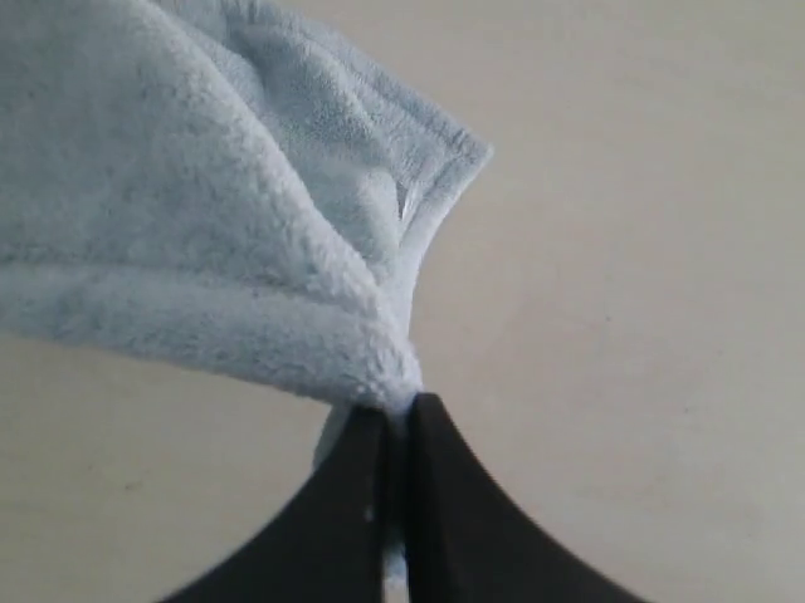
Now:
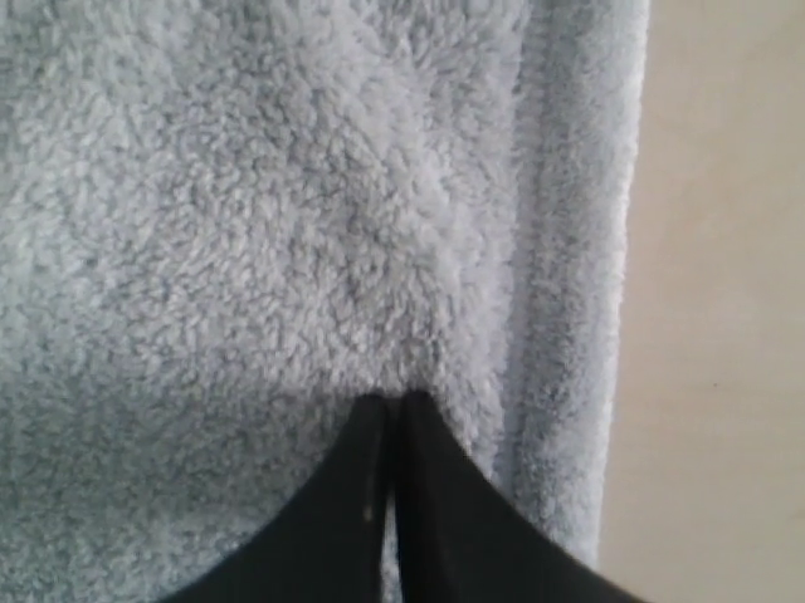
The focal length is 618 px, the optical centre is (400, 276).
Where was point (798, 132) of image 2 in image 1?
[522, 363]
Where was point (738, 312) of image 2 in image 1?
[498, 414]
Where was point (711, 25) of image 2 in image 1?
[500, 327]
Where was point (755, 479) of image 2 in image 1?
[498, 473]
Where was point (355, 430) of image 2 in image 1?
on the gripper
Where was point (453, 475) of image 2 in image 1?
on the gripper
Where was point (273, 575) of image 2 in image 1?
on the gripper
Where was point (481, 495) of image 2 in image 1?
on the gripper
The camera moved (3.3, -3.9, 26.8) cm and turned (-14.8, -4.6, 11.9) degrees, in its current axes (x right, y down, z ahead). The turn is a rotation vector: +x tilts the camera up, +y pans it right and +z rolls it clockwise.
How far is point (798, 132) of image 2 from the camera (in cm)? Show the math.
Same point in image 1: (522, 363)
Lens distortion: small
Corrected for the turn = (522, 363) rotated by (14.8, 4.6, -11.9) degrees = (574, 171)
Disparity in x = 574 - 798 = -224 px
Pixels from centre = 574 - 400 = 174 px
Depth = (focal length * move right - pixels from centre * move ahead) / disparity = (618 * 3.3 - 174 * 26.8) / (-224) = (2039.4 - 4663.2) / (-224) = -2623.8 / (-224) = 11.7 cm
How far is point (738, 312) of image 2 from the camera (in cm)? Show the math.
Same point in image 1: (498, 414)
Lens distortion: small
Corrected for the turn = (498, 414) rotated by (14.8, 4.6, -11.9) degrees = (557, 226)
Disparity in x = 557 - 738 = -181 px
Pixels from centre = 557 - 400 = 157 px
Depth = (focal length * move right - pixels from centre * move ahead) / disparity = (618 * 3.3 - 157 * 26.8) / (-181) = (2039.4 - 4207.6) / (-181) = -2168.2 / (-181) = 12.0 cm
